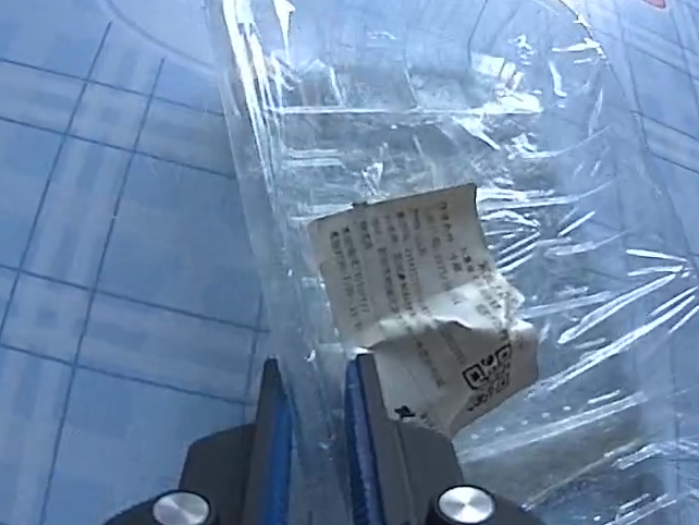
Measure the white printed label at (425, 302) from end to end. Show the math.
Actual span ≈ 5.0 cm
Edge pixels: (387, 200), (470, 422)
Apparent span = √((470 - 387)² + (422 - 200)²) = 237 px
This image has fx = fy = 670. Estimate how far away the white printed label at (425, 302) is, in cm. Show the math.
Depth = focal length × actual span / apparent span = 670 × 5.0 / 237 = 14.1 cm
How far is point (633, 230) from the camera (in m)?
0.179
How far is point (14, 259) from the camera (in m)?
0.130
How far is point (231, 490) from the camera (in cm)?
8.4
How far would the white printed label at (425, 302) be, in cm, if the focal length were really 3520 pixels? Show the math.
Depth = focal length × actual span / apparent span = 3520 × 5.0 / 237 = 74.3 cm
